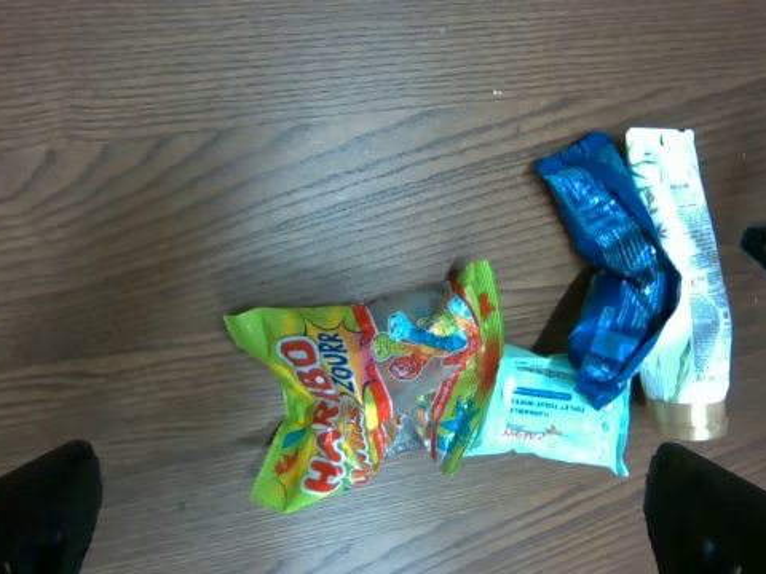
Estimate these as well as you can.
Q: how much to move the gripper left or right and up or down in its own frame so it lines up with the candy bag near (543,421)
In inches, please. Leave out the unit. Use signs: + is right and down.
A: 4.6, 6.1
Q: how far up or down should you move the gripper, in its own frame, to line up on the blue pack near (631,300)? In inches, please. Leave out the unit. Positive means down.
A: 3.1
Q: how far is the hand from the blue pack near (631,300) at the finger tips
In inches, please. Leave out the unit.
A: 11.3
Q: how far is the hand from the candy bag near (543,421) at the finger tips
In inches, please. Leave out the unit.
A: 10.8
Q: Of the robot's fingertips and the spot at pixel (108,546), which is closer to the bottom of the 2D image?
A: the spot at pixel (108,546)
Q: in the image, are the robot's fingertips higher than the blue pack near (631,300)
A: no
